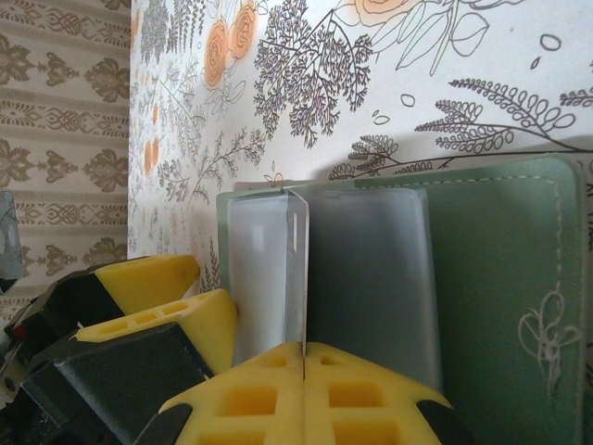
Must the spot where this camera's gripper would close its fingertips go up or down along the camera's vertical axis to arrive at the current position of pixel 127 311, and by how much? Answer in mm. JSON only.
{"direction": "down", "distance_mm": 22}

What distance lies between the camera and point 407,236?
88mm

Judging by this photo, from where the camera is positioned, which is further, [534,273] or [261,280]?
[261,280]

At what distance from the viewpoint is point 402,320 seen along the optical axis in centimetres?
8.9

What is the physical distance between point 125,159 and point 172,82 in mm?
330

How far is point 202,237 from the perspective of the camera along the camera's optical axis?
24.3 cm

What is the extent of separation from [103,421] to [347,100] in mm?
135

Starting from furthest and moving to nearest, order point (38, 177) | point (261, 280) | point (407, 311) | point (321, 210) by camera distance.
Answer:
point (38, 177) → point (261, 280) → point (321, 210) → point (407, 311)

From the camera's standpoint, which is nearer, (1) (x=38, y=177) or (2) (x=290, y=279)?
(2) (x=290, y=279)

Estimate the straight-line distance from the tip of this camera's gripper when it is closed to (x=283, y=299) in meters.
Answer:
0.045

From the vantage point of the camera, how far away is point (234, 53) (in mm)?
197

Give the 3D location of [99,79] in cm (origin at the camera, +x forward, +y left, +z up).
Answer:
(55.7, 31.1, 22.2)

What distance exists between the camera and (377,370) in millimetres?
74

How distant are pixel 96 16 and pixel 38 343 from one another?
1.849 feet

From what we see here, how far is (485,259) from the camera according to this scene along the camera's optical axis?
0.248 ft

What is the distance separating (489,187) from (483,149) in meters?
0.011

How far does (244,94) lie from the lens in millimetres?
187

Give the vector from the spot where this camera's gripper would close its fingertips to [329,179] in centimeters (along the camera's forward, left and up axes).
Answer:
(3.4, -0.9, 5.1)

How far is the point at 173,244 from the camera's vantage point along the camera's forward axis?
0.307 m

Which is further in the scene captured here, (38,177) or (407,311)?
(38,177)

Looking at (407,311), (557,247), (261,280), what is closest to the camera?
(557,247)

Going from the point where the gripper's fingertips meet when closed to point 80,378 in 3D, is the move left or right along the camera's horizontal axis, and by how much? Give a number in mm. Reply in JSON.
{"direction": "left", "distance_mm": 72}

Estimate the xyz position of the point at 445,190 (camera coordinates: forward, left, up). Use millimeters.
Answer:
(84, -34, 7)

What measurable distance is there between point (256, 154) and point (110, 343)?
101 millimetres

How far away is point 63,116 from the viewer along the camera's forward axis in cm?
53.6

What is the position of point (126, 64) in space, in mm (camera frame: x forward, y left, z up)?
(575, 277, 253)

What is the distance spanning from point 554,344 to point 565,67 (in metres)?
0.051
